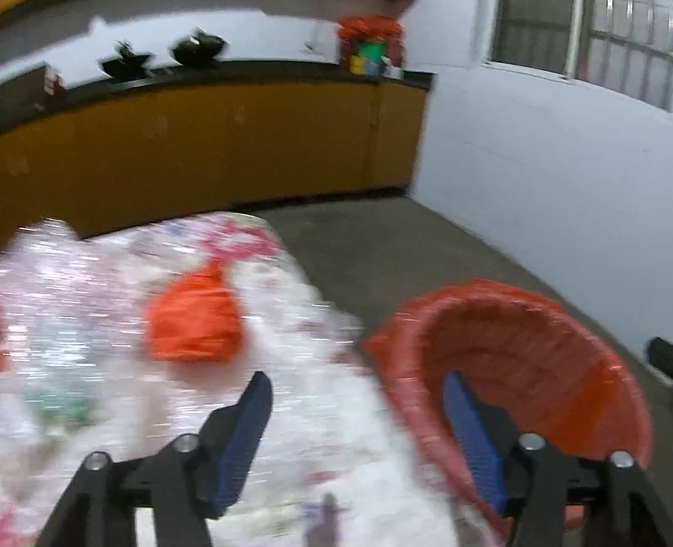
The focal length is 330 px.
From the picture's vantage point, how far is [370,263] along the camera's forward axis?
4.628ft

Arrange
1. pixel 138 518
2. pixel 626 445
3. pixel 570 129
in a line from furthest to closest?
pixel 570 129 → pixel 626 445 → pixel 138 518

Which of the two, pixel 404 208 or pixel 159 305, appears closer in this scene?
pixel 159 305

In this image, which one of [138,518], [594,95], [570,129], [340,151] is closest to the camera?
[138,518]

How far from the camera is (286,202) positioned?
1.888m

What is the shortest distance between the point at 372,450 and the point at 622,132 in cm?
148.5

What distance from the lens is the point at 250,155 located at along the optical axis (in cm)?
157.3

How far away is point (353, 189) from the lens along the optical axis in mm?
1966

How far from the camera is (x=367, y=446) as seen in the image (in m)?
0.191

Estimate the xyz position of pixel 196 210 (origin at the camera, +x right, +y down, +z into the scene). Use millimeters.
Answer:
(-722, -332, 1585)

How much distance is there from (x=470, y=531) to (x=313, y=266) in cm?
124.3

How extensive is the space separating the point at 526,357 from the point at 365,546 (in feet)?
1.094

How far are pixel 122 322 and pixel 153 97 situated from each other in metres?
1.433

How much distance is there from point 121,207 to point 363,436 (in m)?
1.652

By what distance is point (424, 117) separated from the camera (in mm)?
1896

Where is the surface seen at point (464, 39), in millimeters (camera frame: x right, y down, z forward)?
(696, -1372, 1459)

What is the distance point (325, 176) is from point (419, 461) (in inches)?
70.44

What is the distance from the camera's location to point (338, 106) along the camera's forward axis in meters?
1.637

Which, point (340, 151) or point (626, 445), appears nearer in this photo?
point (626, 445)

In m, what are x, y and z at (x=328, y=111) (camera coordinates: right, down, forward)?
(-0.055, -0.870, 1.631)

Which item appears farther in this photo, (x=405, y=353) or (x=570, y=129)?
(x=570, y=129)

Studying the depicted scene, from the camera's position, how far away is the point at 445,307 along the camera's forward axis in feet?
1.110

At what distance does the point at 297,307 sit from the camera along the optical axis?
1.034 ft
